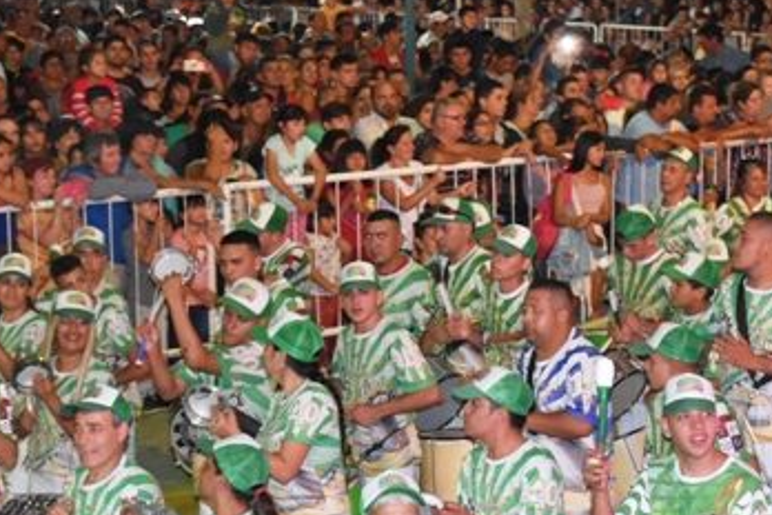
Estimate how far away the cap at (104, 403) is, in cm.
913.0
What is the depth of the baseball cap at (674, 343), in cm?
990.0
